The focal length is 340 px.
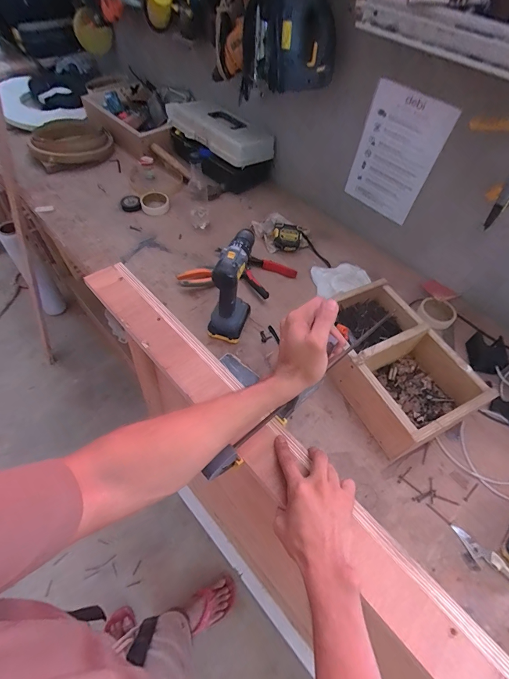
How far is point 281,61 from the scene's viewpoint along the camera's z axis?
33.07 inches

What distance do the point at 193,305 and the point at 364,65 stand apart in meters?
0.723

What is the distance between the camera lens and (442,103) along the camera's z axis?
0.752 metres

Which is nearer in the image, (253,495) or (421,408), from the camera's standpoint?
(421,408)

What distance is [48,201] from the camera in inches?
41.36

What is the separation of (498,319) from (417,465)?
1.610 ft

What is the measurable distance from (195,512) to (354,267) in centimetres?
102.9

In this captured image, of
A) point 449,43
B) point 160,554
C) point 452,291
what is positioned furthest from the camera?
point 160,554

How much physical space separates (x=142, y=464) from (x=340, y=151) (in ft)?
3.344

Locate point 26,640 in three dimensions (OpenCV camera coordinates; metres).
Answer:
(-0.176, 0.232, 0.261)

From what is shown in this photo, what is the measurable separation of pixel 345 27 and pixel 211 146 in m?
0.497

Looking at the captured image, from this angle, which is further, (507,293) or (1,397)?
(1,397)

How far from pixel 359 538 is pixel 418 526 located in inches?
10.36

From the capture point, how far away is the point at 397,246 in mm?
1015

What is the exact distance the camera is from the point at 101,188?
42.91 inches

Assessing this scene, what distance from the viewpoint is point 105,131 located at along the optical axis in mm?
1126

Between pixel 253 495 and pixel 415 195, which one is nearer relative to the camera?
pixel 415 195

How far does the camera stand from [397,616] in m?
0.388

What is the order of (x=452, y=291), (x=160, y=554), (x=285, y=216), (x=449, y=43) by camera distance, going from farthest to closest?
(x=160, y=554) > (x=285, y=216) > (x=452, y=291) > (x=449, y=43)

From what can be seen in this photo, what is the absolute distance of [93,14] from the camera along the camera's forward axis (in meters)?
1.204

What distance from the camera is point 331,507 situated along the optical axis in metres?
0.412

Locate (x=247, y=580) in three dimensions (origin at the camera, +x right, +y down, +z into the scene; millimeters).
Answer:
(-24, 850, 1193)

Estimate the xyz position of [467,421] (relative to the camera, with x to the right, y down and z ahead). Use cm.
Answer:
(45.5, 17.5, 72.1)
